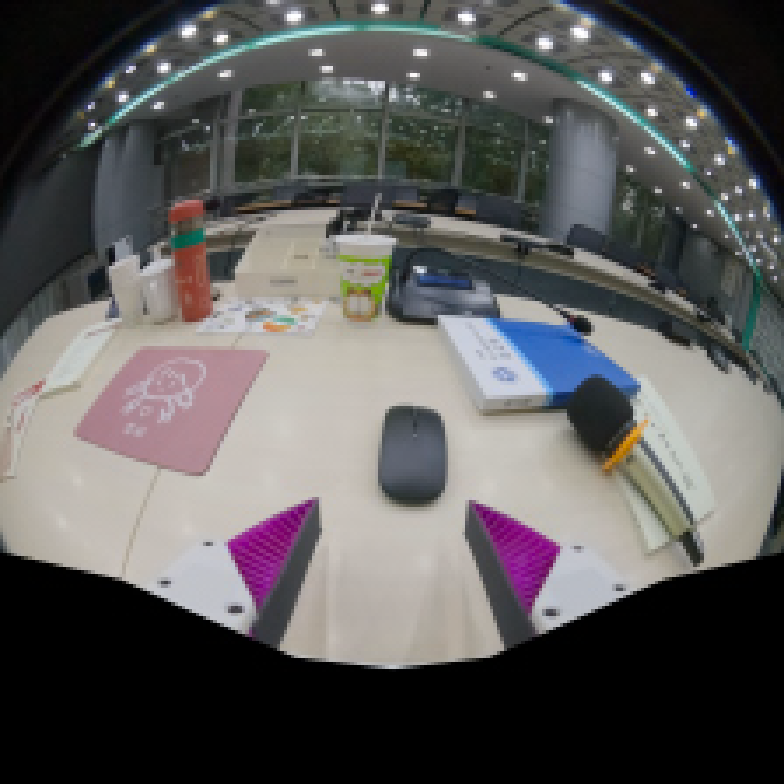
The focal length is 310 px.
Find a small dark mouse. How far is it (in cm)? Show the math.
Pixel: (411, 460)
Endpoints: (379, 455), (446, 455)
Apparent size = 446 - 379 = 67 px
Physical size ≈ 5.6 cm
Depth = focal length * physical size / apparent size = 310 * 5.6 / 67 = 25.9 cm
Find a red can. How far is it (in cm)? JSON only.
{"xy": [187, 218], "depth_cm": 34.9}
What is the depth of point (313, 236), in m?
0.569
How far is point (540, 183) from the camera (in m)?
4.133
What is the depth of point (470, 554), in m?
0.204
